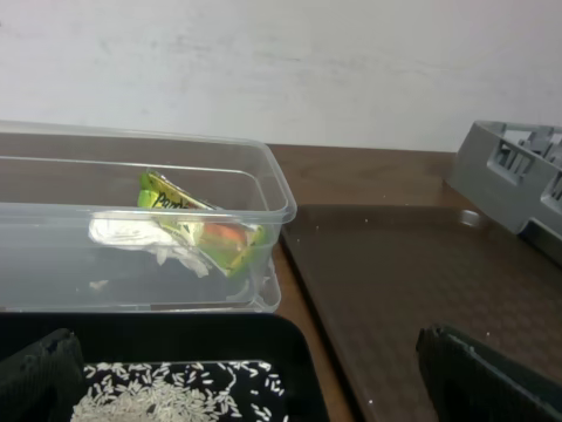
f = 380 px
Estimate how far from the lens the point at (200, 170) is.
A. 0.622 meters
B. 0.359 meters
B
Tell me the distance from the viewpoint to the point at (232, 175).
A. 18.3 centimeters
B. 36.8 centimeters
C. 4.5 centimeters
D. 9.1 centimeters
B
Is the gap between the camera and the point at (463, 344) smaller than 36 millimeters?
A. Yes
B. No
B
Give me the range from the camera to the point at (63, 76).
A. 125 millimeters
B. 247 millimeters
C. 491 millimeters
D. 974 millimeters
C
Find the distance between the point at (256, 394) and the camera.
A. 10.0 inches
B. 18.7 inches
A
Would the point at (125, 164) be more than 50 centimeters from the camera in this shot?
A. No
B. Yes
A
